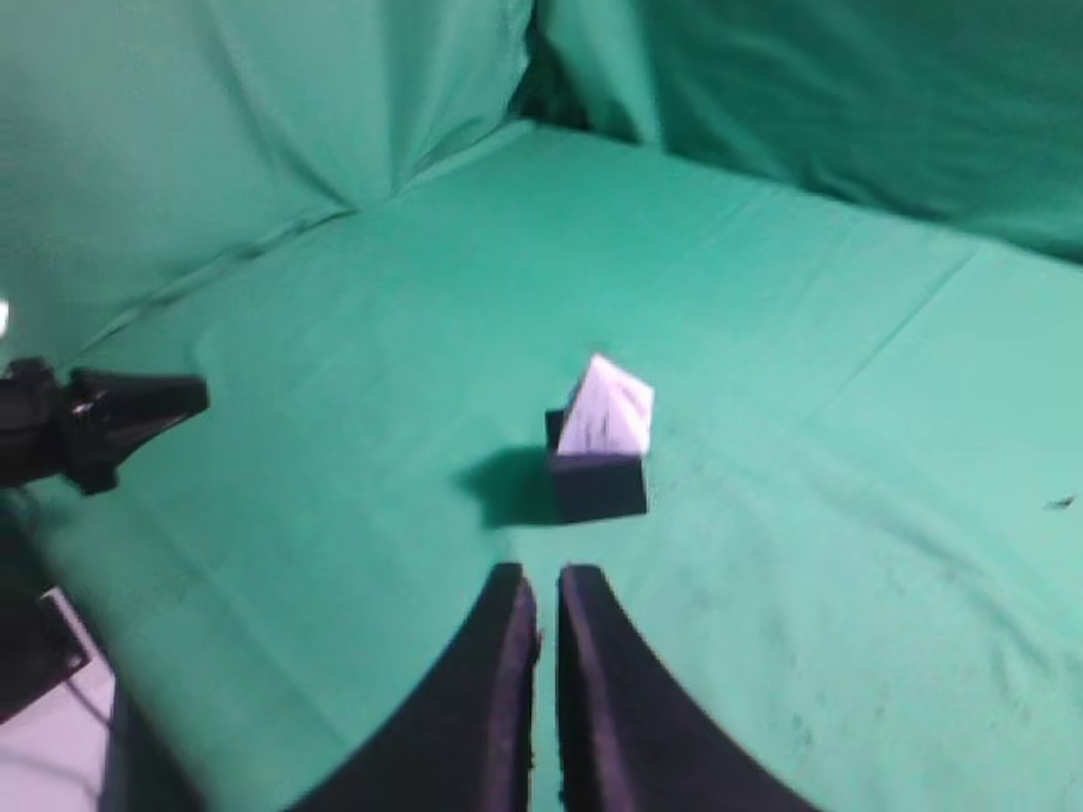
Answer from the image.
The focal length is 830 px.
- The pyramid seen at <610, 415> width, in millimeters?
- 54 millimeters
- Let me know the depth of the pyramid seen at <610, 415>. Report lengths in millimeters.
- 530 millimeters
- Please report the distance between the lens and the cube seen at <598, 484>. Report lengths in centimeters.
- 54.2 centimeters
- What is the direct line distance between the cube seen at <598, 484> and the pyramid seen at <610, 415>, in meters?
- 0.048 meters
